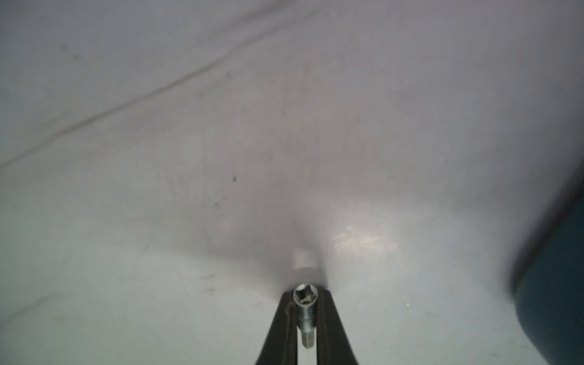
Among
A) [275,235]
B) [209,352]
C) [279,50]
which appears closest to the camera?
[279,50]

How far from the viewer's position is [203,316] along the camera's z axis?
0.327ft

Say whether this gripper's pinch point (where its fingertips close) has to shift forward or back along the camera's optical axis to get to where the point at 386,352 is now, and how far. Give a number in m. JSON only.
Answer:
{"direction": "forward", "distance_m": 0.020}

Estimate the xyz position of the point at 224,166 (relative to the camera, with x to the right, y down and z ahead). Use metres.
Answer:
(-0.024, -0.005, 0.069)

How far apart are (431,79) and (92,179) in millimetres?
112

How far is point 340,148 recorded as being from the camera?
6.7 centimetres

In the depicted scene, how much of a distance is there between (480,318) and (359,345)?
6.3cm

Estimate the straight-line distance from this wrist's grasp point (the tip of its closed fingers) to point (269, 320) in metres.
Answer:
0.022

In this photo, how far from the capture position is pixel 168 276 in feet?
0.290

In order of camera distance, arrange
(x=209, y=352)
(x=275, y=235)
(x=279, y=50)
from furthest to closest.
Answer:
1. (x=209, y=352)
2. (x=275, y=235)
3. (x=279, y=50)

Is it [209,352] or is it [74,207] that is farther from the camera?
[209,352]

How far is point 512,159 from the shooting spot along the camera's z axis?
0.068m

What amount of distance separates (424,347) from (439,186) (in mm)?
98

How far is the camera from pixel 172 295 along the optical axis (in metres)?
0.093

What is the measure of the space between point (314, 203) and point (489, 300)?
10.0 centimetres

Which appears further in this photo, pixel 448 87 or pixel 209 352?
pixel 209 352

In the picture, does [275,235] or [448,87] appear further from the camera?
[275,235]

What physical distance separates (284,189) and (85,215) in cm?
7.4

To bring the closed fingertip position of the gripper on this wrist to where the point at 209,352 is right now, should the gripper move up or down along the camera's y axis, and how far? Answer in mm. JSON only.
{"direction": "down", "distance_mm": 37}

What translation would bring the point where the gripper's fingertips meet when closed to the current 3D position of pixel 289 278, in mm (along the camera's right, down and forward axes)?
(-4, -10, -5)

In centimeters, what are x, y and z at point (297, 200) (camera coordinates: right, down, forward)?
(0.0, 0.6, 7.4)

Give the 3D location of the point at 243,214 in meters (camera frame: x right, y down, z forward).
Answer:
(-0.020, 0.012, 0.077)

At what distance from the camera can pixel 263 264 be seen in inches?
3.42

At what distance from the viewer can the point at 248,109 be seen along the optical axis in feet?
0.201

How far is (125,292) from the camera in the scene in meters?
0.092

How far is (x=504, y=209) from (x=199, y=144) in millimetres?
111

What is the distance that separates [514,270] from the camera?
90mm
